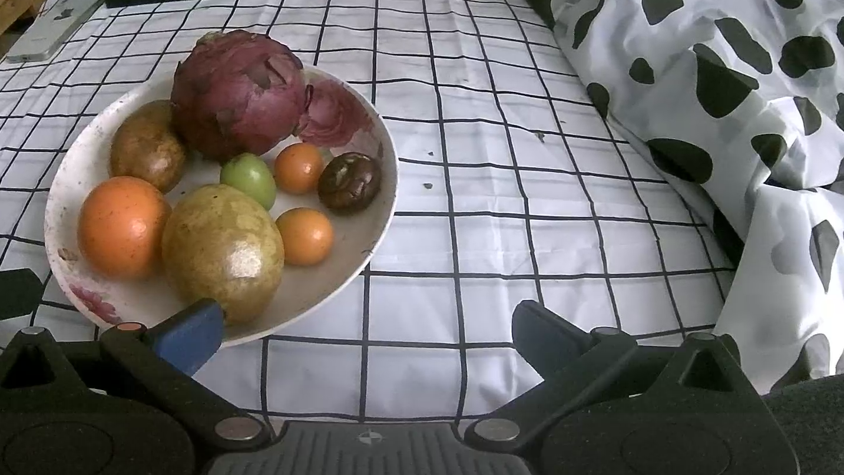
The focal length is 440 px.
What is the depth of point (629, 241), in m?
0.244
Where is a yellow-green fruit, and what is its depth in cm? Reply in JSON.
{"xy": [222, 244], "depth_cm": 17.1}
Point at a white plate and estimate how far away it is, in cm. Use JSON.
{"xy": [104, 300], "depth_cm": 18.7}
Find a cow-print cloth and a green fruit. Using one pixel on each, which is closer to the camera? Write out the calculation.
Cow-print cloth: pixel (699, 18), depth ≈ 30.0 cm
Green fruit: pixel (245, 172), depth ≈ 21.5 cm
Depths: 21.5 < 30.0
Closer to the camera: green fruit
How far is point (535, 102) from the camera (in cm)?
32.1
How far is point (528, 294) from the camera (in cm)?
22.2
